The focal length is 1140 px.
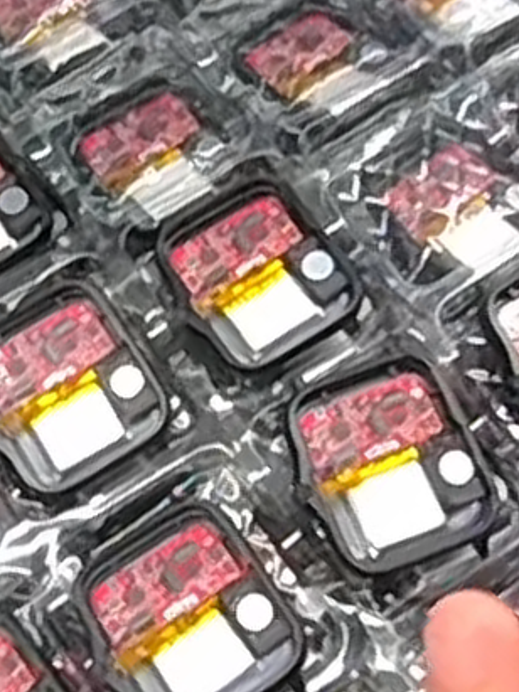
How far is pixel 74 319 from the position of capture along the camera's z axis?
0.26 metres

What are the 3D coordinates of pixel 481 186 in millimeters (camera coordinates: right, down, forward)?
(54, -39, 284)

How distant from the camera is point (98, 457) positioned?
253 mm

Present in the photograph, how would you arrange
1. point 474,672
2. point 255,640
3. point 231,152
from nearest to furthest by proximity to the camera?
1. point 474,672
2. point 255,640
3. point 231,152

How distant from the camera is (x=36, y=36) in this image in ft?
1.00

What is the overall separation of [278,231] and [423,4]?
0.09 metres

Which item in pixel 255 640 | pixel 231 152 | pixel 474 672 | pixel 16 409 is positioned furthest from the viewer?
pixel 231 152

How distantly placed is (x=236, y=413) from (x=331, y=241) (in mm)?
49

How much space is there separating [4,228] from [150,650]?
0.11 meters

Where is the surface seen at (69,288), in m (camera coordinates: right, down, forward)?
(-0.044, -0.013, 0.262)

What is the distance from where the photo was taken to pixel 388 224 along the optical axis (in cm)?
27.6

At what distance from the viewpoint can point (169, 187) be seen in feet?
0.95

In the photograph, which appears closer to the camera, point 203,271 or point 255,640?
point 255,640

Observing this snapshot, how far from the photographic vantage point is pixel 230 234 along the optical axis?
0.887 ft

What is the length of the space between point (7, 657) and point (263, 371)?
0.271 ft

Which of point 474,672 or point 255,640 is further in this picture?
point 255,640

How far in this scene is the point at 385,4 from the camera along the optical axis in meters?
0.31

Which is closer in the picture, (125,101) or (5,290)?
(5,290)

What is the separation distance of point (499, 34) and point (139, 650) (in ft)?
0.60

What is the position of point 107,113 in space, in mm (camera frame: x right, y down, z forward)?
(-40, -61, 296)

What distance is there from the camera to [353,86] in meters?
0.30

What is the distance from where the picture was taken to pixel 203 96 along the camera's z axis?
0.30 metres

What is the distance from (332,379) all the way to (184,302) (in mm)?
40
